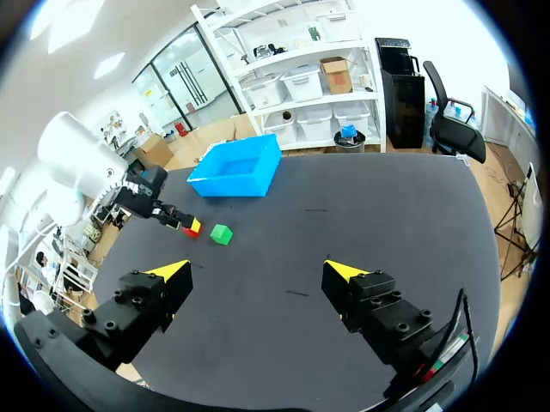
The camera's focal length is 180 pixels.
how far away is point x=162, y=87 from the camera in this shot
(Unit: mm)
About 3254 mm from the camera.
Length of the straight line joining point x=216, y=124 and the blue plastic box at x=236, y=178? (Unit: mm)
Somewhere around 3543 mm.
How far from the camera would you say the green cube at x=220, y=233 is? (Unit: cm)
Approximately 35.3 cm.
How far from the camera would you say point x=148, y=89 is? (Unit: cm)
Maybe 335.3 cm.
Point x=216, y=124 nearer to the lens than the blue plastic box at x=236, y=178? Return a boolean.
False
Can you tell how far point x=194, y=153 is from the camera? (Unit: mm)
I'd say 2826 mm.
